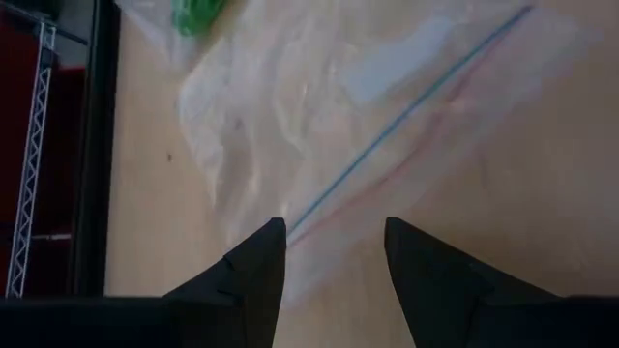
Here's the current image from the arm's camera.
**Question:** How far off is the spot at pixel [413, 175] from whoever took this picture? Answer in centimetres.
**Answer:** Roughly 13 cm.

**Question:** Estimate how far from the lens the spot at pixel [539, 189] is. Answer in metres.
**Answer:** About 0.10 m from the camera.

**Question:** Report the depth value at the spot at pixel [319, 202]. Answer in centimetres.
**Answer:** Around 15 cm.

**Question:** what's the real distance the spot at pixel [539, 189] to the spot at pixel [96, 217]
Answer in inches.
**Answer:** Approximately 12 in.

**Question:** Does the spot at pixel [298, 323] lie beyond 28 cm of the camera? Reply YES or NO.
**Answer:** NO

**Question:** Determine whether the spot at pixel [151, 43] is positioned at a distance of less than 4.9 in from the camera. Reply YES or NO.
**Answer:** NO

